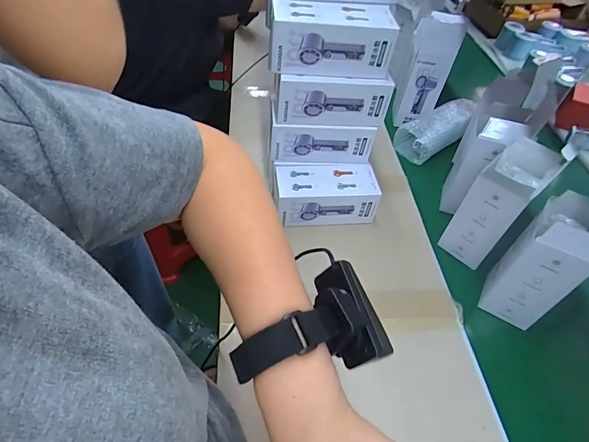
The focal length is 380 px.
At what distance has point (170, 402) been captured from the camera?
16.8cm

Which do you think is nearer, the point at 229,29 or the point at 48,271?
the point at 48,271

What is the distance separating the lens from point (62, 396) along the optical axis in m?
0.139

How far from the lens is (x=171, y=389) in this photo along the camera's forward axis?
0.171 m

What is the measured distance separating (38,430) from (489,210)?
21.56 inches

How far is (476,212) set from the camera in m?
0.548

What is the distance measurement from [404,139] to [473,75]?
2.373ft

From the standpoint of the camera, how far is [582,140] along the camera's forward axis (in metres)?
0.812

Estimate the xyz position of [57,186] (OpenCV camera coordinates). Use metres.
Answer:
(-0.117, -0.017, 0.185)

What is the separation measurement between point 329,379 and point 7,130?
0.207 m

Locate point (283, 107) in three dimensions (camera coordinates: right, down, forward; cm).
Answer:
(-1.7, -16.4, 54.4)

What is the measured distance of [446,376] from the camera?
479 mm

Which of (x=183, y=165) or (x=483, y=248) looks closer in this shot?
(x=183, y=165)

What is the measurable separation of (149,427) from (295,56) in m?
0.466

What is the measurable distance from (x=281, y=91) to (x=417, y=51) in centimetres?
36.6

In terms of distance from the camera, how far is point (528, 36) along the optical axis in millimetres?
1091

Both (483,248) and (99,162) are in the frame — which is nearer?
(99,162)

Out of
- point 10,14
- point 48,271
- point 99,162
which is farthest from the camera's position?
point 10,14

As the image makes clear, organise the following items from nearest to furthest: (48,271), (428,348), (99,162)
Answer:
(48,271)
(99,162)
(428,348)

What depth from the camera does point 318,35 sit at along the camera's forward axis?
48.3 centimetres

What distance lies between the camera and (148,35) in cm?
102.8

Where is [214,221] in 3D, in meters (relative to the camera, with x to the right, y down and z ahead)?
(-0.056, 0.001, 0.261)

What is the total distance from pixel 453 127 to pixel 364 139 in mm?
258
